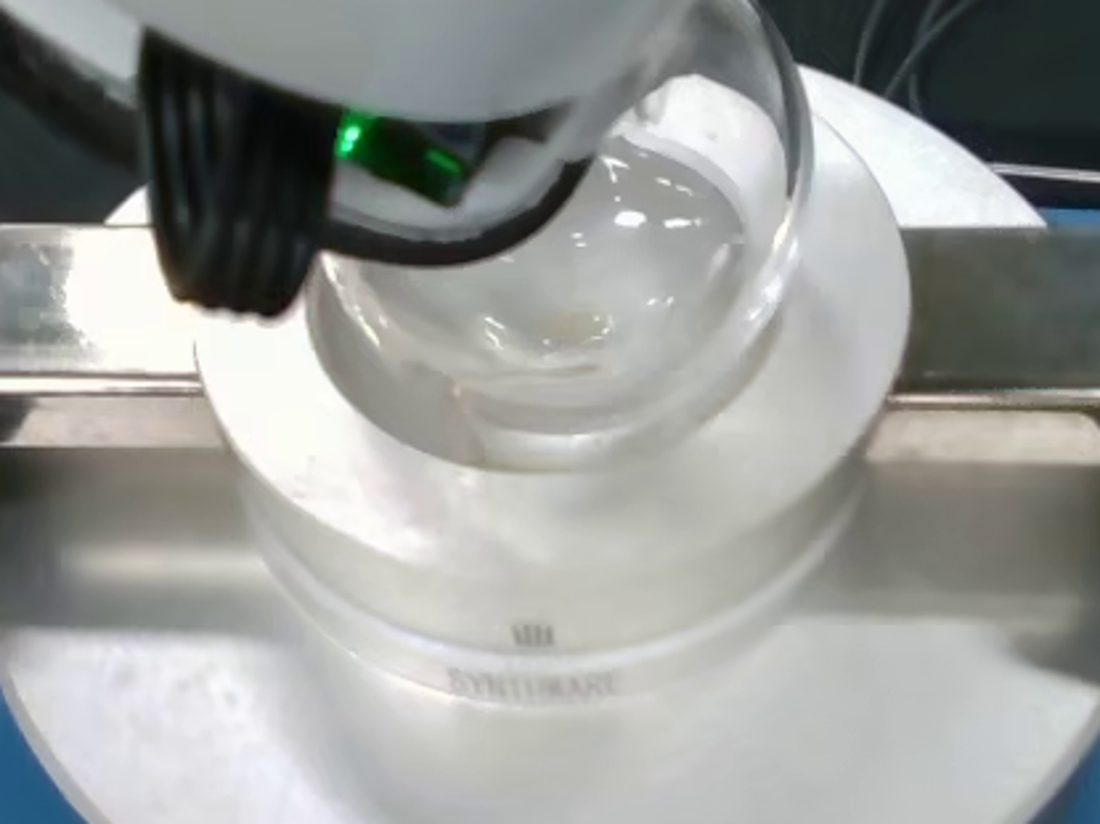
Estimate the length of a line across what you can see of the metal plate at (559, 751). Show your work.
Real size ~ 11.4 cm
Edge pixels: (50, 774), (1099, 727)
Size in the image = sqrt((1099 - 50)**2 + (774 - 727)**2) = 1050 px
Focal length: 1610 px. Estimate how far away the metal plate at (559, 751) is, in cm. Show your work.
Depth = focal length * real size / size in the image = 1610 * 11.4 / 1050 = 17.5 cm
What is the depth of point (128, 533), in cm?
19.4
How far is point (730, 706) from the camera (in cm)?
17.8
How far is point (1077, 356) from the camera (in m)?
0.173
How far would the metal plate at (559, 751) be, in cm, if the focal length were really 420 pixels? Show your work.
Depth = focal length * real size / size in the image = 420 * 11.4 / 1050 = 4.6 cm
